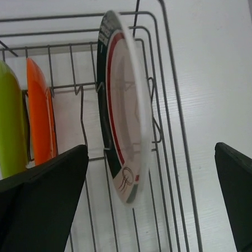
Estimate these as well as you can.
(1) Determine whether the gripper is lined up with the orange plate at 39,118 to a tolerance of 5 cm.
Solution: No
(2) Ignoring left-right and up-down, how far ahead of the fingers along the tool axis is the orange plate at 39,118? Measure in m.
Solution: About 0.045 m
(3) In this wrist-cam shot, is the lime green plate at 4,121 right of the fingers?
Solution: No
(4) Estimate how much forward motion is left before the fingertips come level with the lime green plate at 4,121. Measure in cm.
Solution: About 4.0 cm
